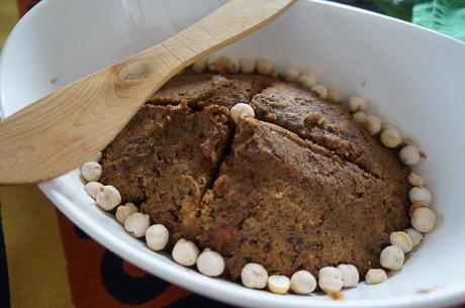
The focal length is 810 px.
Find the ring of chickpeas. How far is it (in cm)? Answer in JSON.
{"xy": [254, 269], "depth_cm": 36.2}
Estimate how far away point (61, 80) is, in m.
0.417
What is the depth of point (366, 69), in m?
0.440
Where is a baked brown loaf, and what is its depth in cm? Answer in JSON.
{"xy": [259, 174], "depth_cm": 36.8}
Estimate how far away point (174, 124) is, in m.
0.394
